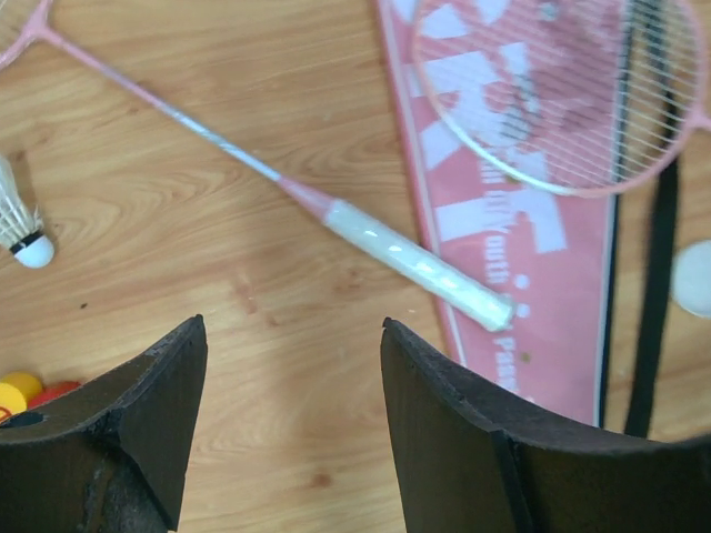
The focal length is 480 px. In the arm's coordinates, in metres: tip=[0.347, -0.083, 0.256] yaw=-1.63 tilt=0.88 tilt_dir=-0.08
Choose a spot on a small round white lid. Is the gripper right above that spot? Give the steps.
Small round white lid: pixel (710, 269)
Spot straight below the gripper: (285, 289)
Offset right in the picture: about 0.368 m
Offset up in the picture: about 0.022 m
Picture right, in the arm's axes = (cos(yaw), sin(yaw)) = (cos(-1.63), sin(-1.63)) = (-0.059, -0.998)
Picture up, in the arm's axes = (-sin(yaw), cos(yaw)) = (0.998, -0.059)
Move = offset right * picture right + offset up * picture up = 0.368 * (-0.059, -0.998) + 0.022 * (0.998, -0.059) = (0.000, -0.369) m
New position = tip + move = (0.347, -0.083) + (0.000, -0.369) = (0.347, -0.452) m
Distance to move = sqrt(0.000^2 + (-0.369)^2) = 0.369 m
Lined up (within 0.02 m)? 0.369 >= 0.02, so no
